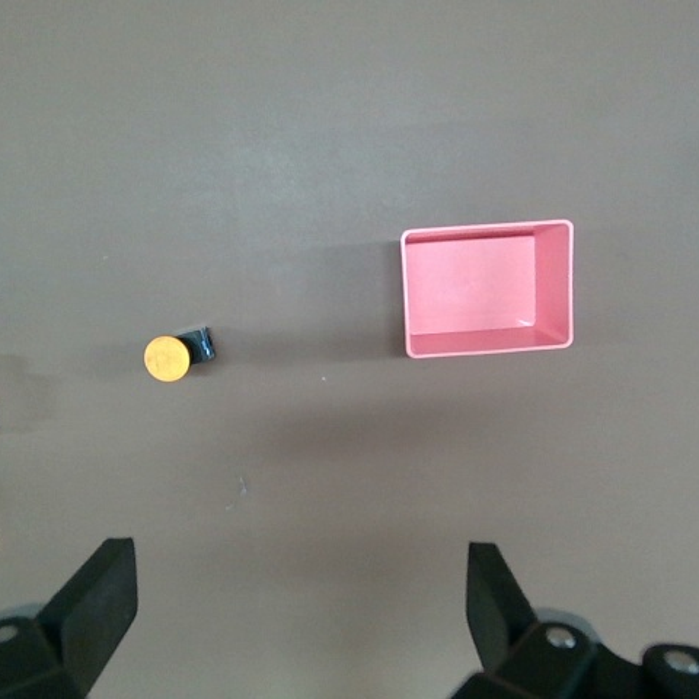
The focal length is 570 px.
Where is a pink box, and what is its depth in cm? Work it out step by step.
Position in the image: (488, 290)
Edges: (405, 293), (572, 283)
Size in the image = √((572 - 405)² + (293 - 283)²) = 167 px
True size ≈ 15.1 cm
Distance from the camera = focal length · true size / size in the image = 570 · 15.1 / 167 = 51.5 cm
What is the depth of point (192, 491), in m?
0.578
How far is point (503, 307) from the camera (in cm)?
55.1
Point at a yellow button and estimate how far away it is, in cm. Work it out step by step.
Position in the image: (168, 360)
Edges: (144, 358), (190, 358)
Size in the image = 190 - 144 = 46 px
True size ≈ 3.8 cm
Distance from the camera = focal length · true size / size in the image = 570 · 3.8 / 46 = 47.1 cm
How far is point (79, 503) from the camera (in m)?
0.578
